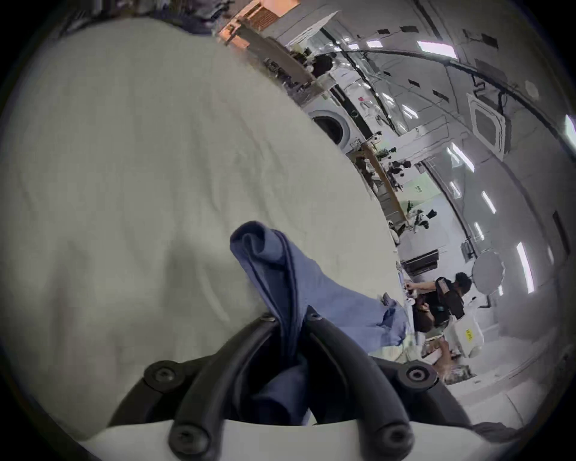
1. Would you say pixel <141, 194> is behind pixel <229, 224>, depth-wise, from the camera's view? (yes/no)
no
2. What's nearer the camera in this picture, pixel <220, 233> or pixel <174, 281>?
pixel <174, 281>
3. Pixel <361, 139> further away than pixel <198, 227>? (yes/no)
yes
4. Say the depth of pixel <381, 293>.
49.4 centimeters
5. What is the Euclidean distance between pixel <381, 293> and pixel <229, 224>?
52.9 centimeters
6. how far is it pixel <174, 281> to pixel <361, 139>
163.4 centimeters
